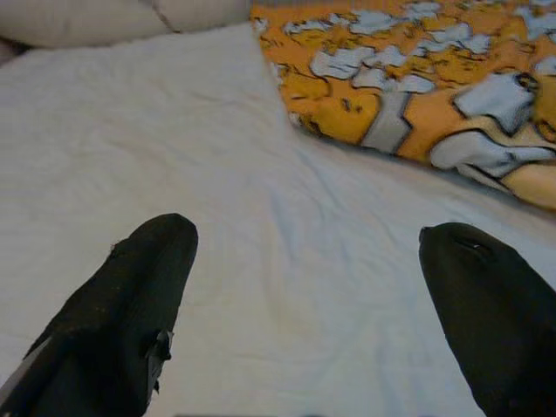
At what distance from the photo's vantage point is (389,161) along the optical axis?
17.63 inches

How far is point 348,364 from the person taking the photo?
0.276 metres

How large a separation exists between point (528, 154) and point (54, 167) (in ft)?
1.972

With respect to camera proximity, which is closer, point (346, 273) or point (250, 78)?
point (346, 273)

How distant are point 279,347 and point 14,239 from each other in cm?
33.8

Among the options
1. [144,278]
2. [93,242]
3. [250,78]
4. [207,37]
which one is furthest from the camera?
[207,37]

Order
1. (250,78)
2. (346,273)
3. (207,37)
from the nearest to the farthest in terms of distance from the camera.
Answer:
(346,273)
(250,78)
(207,37)

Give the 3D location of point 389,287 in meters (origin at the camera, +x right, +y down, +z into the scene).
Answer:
(0.100, 0.071, 0.318)

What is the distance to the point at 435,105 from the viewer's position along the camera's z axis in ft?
1.321

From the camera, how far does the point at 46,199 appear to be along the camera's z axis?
465 millimetres

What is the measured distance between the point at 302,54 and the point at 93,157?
1.540 ft

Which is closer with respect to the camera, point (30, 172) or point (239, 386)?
point (239, 386)

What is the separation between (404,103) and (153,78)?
0.556 metres

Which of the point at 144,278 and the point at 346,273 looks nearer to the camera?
the point at 144,278

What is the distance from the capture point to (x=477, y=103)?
38.5 centimetres

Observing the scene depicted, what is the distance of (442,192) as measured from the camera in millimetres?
397

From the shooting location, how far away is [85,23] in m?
0.971

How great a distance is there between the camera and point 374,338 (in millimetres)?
287

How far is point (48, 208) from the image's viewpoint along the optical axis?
44.8cm

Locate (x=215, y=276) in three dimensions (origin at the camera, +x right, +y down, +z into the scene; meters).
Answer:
(-0.061, 0.066, 0.347)

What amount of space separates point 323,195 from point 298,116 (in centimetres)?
15.7

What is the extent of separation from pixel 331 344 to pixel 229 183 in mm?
241

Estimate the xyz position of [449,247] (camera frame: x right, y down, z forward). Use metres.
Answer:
(0.042, 0.010, 0.086)
